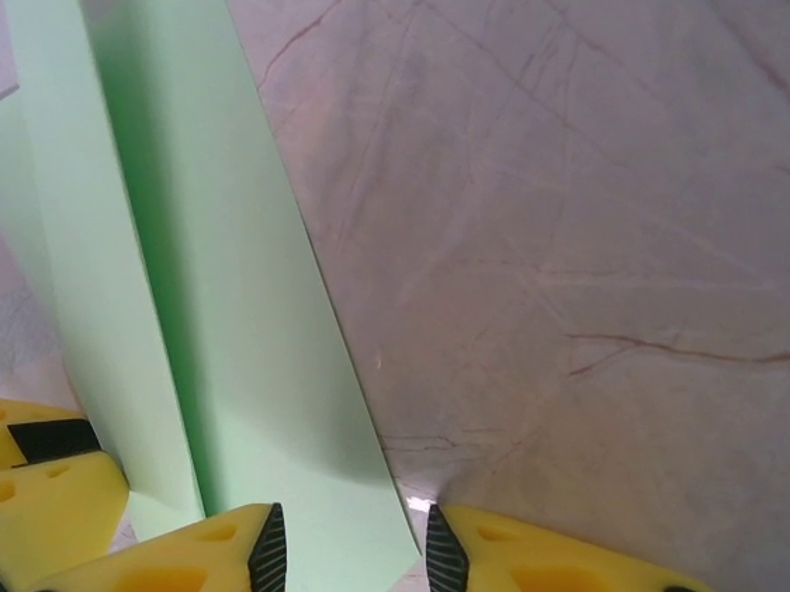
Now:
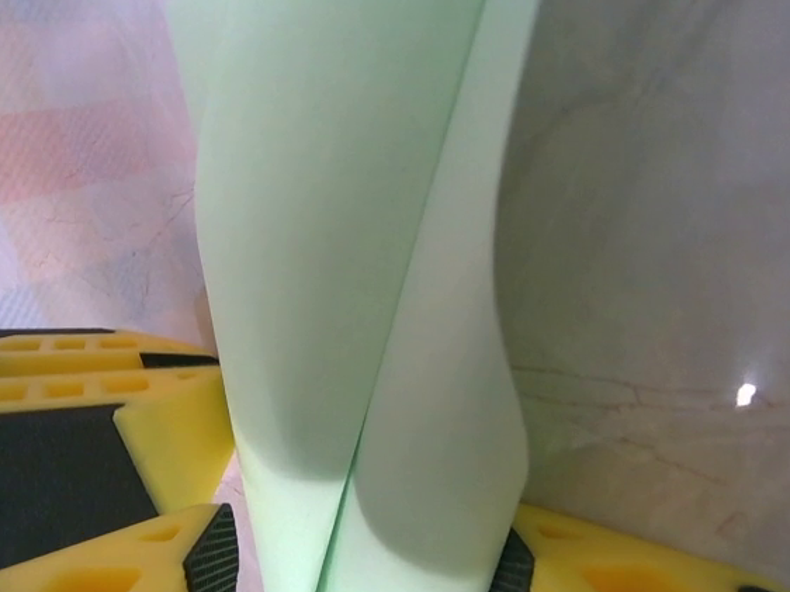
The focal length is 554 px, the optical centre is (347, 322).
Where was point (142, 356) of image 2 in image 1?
[11, 429]
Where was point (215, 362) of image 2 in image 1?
[85, 422]
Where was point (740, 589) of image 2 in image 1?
on the gripper
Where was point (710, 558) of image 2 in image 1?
moved
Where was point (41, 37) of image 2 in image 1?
out of view
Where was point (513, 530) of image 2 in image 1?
on the gripper
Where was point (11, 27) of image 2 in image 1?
out of view
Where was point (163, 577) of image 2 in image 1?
on the gripper
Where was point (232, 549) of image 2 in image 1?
on the gripper
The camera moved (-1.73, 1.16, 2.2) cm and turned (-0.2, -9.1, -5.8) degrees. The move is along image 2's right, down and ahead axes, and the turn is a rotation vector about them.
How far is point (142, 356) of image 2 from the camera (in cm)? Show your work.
Match in image 1: (11, 429)
Lens distortion: small
Corrected for the turn = (11, 429) rotated by (0.2, 9.1, 5.8) degrees = (114, 391)
Disparity in y = 391 − 356 = 35 px
Pixels from centre = 391 − 322 = 69 px
Depth = (focal length × move down − pixels from centre × move ahead) / disparity = (554 × 1.16 − 69 × 2.2) / 35 = (642.64 − 151.8) / 35 = 490.84 / 35 = 14.0 cm
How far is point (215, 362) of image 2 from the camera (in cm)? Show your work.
Match in image 1: (85, 422)
Lens distortion: small
Corrected for the turn = (85, 422) rotated by (0.2, 9.1, 5.8) degrees = (178, 393)
Disparity in x = 178 − 215 = -37 px
Pixels from centre = 178 − 347 = -169 px
Depth = (focal length × move right − pixels from centre × move ahead) / disparity = (554 × (-1.73) − (-169) × 2.2) / (-37) = (-958.42 − (-371.8)) / (-37) = -586.62 / (-37) = 15.9 cm
